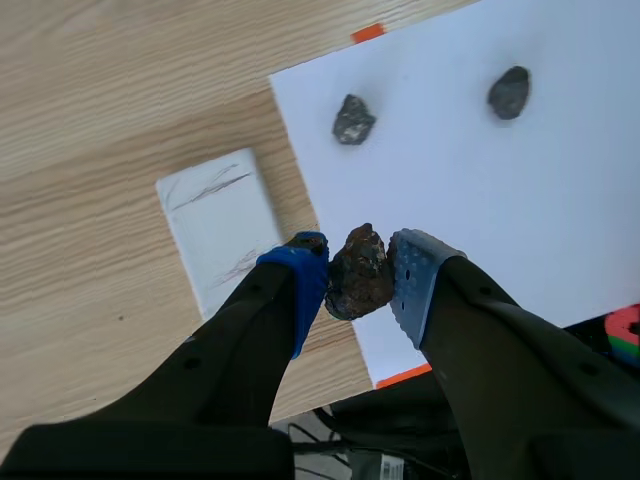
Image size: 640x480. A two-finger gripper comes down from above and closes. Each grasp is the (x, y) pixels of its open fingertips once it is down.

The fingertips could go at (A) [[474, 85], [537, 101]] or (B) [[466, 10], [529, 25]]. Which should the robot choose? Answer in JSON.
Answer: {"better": "A", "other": "misses"}

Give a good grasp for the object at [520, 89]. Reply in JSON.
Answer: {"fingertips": [[470, 98], [541, 94]]}

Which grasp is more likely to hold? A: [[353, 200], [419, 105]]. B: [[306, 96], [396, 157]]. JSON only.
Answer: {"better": "B", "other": "misses"}

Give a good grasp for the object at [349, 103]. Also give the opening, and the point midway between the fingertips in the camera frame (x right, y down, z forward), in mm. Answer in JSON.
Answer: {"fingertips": [[316, 118], [389, 133]], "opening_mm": 46, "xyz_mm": [18, -74, 240]}

